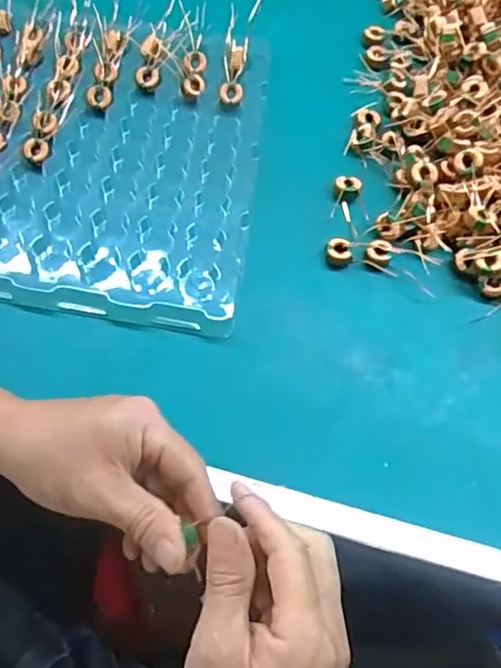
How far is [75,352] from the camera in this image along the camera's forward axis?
16.57 inches

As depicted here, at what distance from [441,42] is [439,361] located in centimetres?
29.8

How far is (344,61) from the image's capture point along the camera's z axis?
1.762 ft

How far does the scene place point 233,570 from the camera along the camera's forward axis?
0.297m

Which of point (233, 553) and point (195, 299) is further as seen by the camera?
point (195, 299)

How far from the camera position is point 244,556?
30.1 cm

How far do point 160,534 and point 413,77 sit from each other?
1.457 feet

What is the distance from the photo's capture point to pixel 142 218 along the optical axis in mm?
434

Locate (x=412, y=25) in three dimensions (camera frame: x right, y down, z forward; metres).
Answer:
(0.153, -0.294, 0.549)

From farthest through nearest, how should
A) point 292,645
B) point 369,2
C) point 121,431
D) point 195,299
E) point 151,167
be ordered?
point 369,2 → point 151,167 → point 195,299 → point 121,431 → point 292,645

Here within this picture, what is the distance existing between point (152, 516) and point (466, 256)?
0.304 m

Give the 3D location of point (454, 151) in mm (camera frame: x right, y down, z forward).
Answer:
(159, -145, 467)

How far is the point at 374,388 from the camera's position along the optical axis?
17.02 inches

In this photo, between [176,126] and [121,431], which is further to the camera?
[176,126]

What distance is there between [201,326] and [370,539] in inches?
6.91

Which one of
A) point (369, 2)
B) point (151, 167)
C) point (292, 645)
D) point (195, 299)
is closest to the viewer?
point (292, 645)

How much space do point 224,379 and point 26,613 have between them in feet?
0.800

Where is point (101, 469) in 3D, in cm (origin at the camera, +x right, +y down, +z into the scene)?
(-8.0, 7.1, 30.8)

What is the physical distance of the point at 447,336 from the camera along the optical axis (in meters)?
0.455

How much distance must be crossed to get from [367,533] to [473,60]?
16.40 inches

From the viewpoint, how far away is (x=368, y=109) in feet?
1.671

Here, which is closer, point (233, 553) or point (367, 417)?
point (233, 553)

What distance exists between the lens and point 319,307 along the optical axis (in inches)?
17.54
